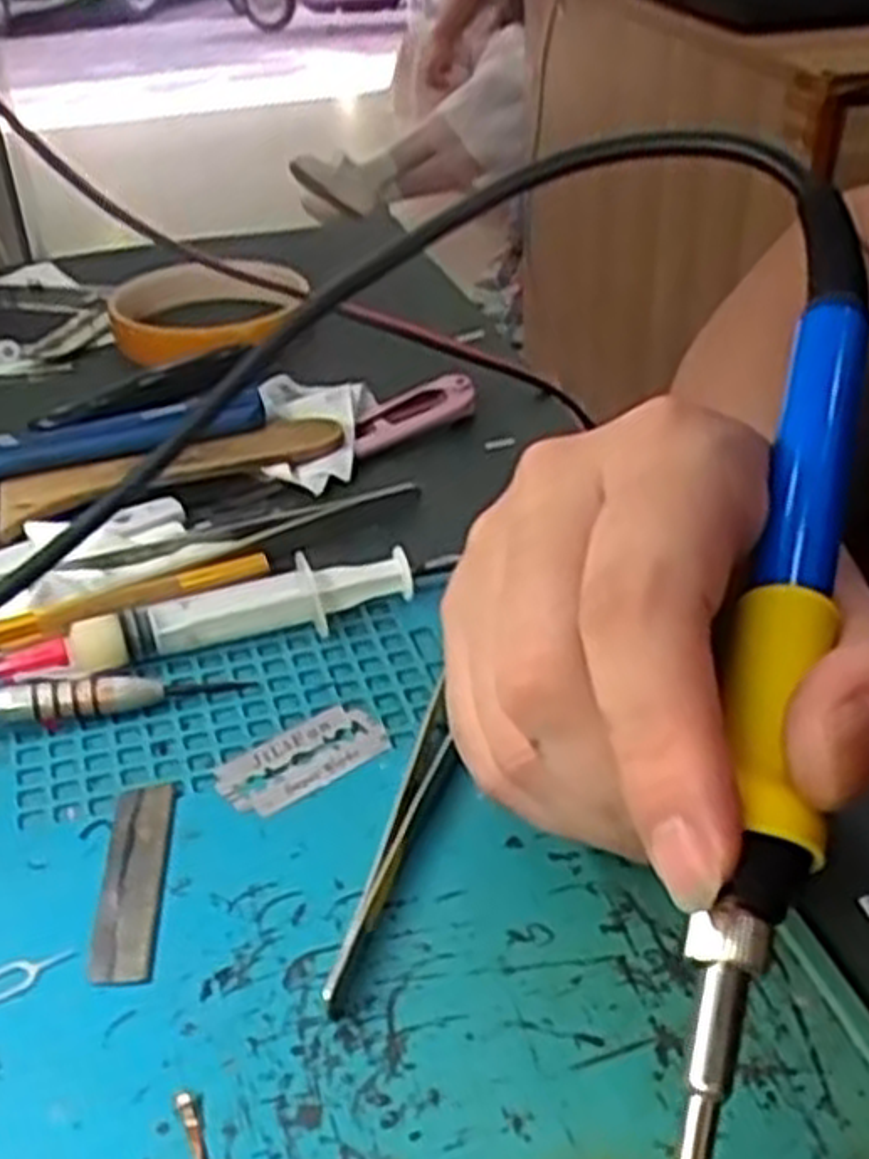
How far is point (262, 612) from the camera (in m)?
0.310
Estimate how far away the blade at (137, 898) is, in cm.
25.4
